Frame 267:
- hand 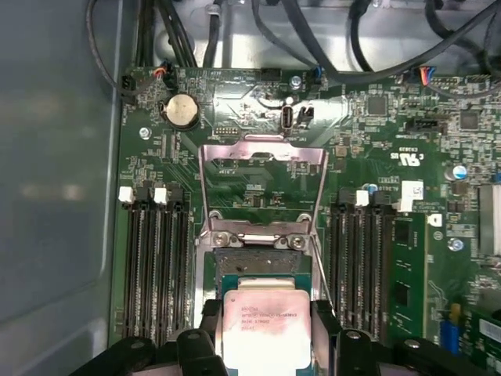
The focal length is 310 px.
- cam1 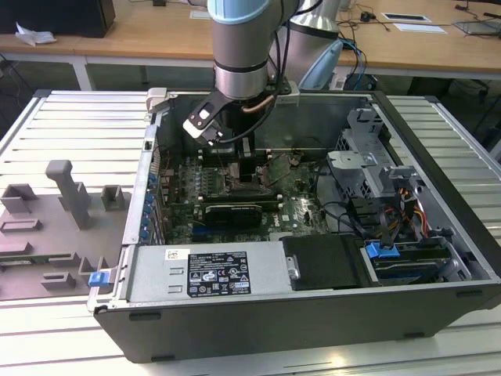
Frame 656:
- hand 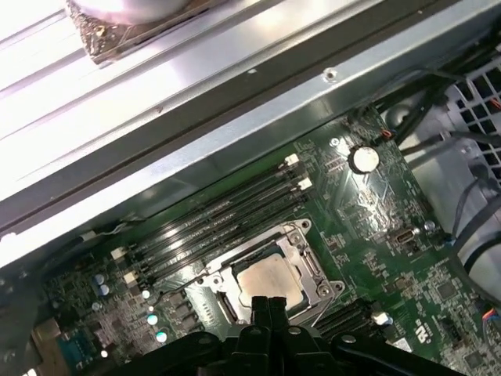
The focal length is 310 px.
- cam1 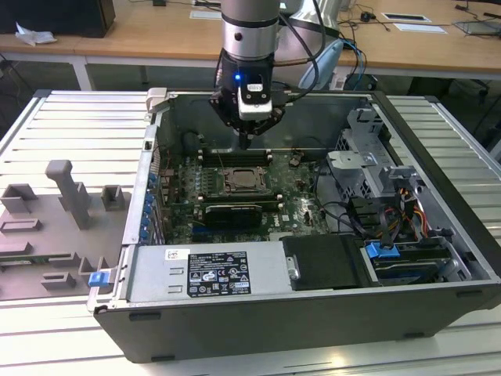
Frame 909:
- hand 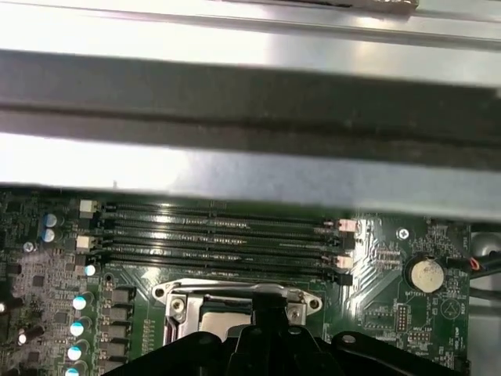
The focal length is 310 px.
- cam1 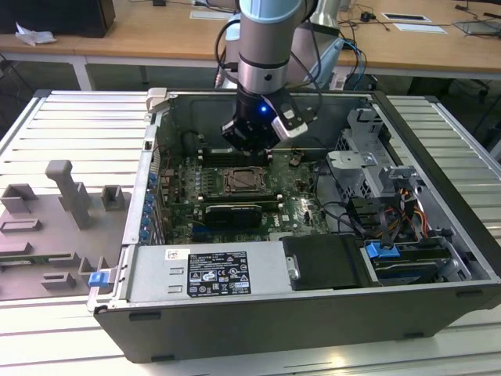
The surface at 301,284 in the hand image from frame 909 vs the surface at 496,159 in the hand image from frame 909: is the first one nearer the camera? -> no
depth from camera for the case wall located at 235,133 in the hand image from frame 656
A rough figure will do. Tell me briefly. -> Maybe 10 cm.
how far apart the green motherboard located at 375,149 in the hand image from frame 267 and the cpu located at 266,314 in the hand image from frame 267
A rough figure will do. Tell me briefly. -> ~12 cm
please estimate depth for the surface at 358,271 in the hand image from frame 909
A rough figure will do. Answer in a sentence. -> The surface at 358,271 in the hand image from frame 909 sits about 19 cm away.
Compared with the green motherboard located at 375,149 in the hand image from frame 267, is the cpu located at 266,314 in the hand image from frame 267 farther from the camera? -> no
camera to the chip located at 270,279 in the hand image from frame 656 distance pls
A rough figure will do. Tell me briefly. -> Looks like 24 cm.
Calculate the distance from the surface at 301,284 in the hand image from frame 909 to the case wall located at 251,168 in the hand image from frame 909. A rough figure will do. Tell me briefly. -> Around 16 cm, point to point.
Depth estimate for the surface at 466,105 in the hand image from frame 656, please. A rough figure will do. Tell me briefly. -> About 25 cm.
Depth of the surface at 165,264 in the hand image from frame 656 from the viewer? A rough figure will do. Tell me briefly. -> 24 cm.
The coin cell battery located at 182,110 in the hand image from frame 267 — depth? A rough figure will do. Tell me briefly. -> 19 cm.
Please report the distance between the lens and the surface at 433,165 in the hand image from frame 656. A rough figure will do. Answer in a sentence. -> I'd estimate 26 cm.
